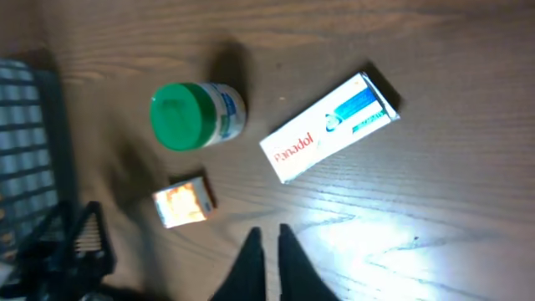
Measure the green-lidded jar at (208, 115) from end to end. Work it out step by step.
Real span ≈ 9.9 cm
Opposite edges: (151, 118), (246, 114)
Apparent span = √((246 − 151)² + (118 − 114)²) = 95 px
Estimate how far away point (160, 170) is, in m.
0.397
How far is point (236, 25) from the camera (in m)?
0.302
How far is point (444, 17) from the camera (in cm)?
22.0
